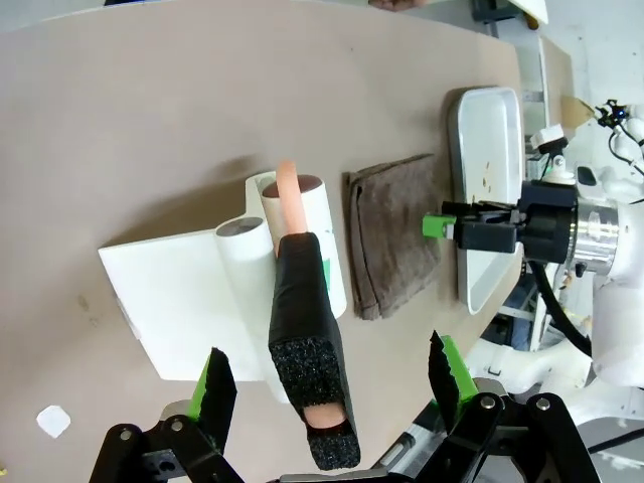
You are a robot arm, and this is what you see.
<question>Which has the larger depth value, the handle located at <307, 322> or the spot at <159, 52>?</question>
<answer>The spot at <159, 52></answer>
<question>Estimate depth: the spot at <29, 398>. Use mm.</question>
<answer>161 millimeters</answer>
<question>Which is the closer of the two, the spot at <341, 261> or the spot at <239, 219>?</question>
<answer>The spot at <239, 219></answer>
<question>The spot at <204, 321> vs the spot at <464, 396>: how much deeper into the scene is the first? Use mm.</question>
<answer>102 millimeters</answer>
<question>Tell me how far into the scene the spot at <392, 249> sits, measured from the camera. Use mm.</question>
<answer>392 millimeters</answer>
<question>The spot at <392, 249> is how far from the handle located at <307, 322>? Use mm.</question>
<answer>288 millimeters</answer>
